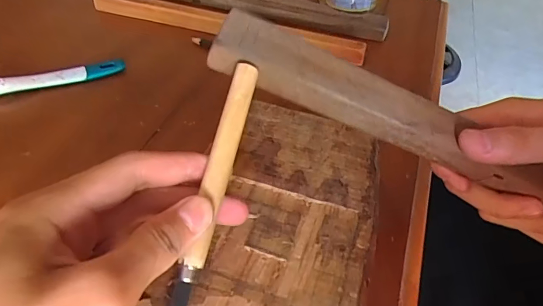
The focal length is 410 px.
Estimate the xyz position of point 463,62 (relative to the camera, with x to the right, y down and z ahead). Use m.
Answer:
(0.794, -0.374, 1.632)

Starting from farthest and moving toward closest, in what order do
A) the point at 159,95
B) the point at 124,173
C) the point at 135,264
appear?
the point at 159,95, the point at 124,173, the point at 135,264

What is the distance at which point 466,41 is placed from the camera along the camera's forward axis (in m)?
1.70

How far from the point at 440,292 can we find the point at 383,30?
0.26m

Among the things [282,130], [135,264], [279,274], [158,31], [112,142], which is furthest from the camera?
[158,31]

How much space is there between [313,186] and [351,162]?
0.03 m

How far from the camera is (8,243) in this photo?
0.14 meters

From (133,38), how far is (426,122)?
320mm

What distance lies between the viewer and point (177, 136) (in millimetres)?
324

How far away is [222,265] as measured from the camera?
203 mm

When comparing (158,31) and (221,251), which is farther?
(158,31)

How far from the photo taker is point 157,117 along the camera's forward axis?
334mm

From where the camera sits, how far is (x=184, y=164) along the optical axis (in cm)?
19.1

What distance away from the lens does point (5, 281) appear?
0.13m

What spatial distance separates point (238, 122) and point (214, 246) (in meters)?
0.06

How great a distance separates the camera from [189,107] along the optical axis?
1.129 feet

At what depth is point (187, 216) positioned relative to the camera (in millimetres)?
178

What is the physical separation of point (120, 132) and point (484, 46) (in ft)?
5.83

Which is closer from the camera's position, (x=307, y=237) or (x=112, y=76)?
(x=307, y=237)

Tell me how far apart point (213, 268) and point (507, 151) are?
0.16 meters

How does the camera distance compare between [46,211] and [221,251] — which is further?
[221,251]

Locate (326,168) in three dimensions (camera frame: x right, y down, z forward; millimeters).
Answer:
(34, 10, 248)

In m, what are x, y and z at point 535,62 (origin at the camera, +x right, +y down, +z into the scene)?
(1.128, -0.384, 1.671)
